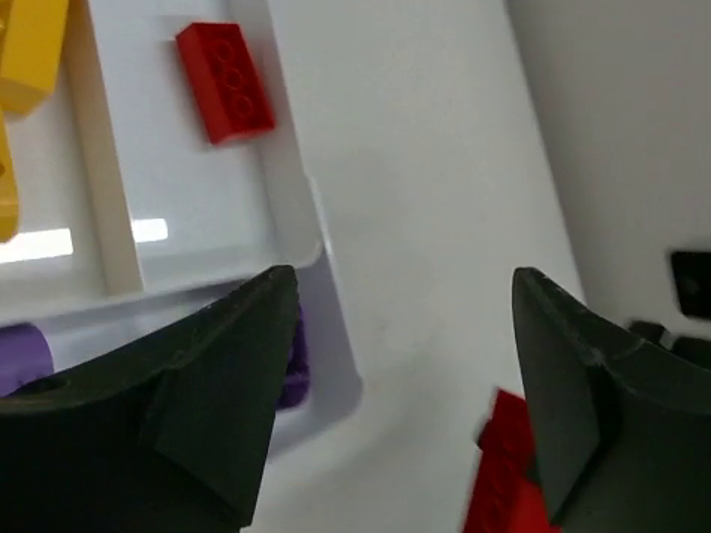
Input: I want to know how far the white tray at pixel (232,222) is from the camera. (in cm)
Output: Around 32.8 centimetres.
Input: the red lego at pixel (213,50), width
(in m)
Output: It measures about 0.037 metres.
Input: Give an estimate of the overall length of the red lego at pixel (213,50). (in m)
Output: Around 0.065 metres long.
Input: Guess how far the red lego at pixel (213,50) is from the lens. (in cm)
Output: The depth is 31.6 centimetres.
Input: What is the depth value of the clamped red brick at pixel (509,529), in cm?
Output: I'd say 21.8 centimetres.
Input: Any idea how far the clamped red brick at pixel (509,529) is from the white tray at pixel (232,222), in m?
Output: Best guess: 0.212 metres.
